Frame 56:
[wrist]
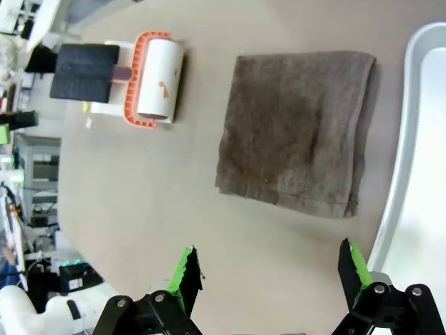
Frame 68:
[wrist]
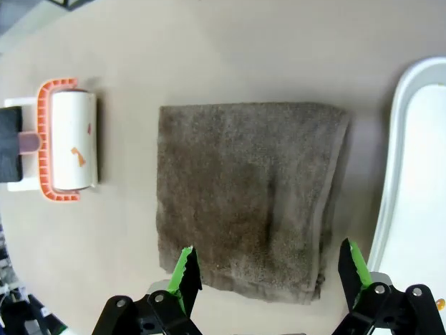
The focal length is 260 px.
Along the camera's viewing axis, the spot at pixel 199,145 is 0.214 meters out.
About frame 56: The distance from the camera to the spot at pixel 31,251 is 1.638 meters.
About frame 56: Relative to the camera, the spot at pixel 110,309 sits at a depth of 0.079 meters.
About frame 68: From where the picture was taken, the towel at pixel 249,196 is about 0.200 meters away.
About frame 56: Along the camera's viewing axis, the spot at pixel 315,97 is 0.235 meters out.
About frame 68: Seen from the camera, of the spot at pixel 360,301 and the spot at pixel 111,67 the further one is the spot at pixel 111,67.
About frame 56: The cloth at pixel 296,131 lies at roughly 0.246 meters from the camera.
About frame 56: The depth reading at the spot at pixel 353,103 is 0.203 meters.
